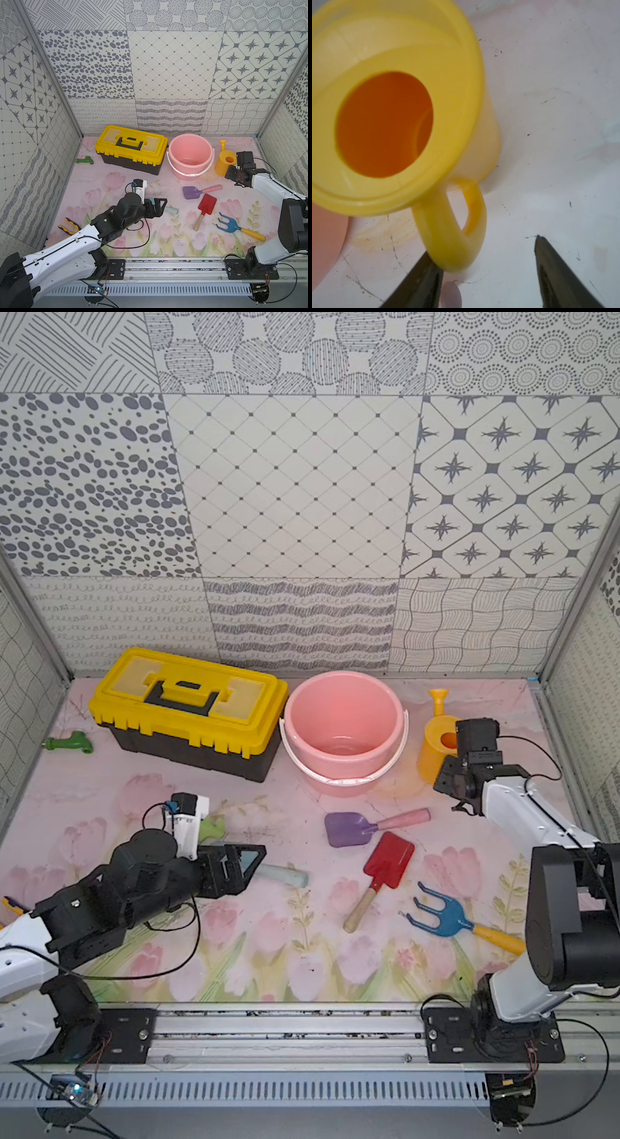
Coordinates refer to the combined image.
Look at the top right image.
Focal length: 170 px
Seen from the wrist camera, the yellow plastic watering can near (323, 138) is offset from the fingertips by 6.7 centimeters to the left.
